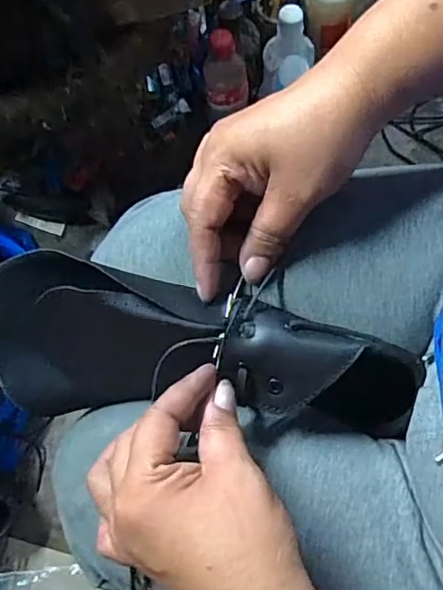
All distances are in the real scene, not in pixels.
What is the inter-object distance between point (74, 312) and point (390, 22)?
0.218 metres

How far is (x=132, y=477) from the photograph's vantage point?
23.6 cm

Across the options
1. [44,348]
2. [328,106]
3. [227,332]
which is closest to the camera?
[328,106]

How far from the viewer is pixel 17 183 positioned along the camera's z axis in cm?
75.3

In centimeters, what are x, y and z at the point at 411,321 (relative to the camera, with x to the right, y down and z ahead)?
(10.7, 1.5, 30.0)

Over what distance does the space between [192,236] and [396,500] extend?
17.5 centimetres

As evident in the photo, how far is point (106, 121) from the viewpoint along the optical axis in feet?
2.403

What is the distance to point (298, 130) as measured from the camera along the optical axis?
0.857 ft

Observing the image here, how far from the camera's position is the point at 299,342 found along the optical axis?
0.948 ft

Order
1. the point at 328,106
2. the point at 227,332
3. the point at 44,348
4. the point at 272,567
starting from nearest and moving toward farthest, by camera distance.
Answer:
the point at 272,567, the point at 328,106, the point at 227,332, the point at 44,348

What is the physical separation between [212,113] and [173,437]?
2.035ft

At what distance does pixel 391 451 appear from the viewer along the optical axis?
1.019 feet

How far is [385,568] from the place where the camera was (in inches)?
10.44

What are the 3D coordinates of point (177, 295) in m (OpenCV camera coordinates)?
(-0.024, 0.000, 0.300)

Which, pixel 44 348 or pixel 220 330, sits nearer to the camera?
pixel 220 330

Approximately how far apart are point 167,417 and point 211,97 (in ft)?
1.894

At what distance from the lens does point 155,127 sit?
0.768 metres

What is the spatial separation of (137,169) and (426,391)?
0.593 metres

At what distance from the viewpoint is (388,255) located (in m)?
0.300

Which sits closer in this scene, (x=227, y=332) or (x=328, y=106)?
(x=328, y=106)

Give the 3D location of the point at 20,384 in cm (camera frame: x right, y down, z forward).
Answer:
(-12.6, 5.6, 33.8)

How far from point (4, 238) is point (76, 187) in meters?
0.123

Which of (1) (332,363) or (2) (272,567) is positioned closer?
(2) (272,567)
